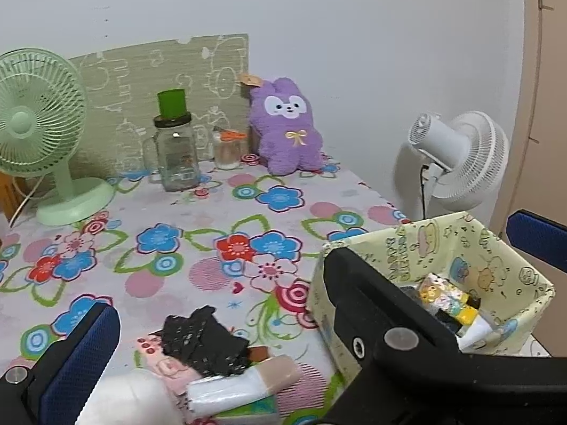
Which one is closer to the lens, the purple plush at (281, 112) or the yellow-green paper-wrapped box at (456, 247), in this image?
=> The yellow-green paper-wrapped box.
Determine the physical width of the purple plush at (281, 112).
=> Roughly 12 cm.
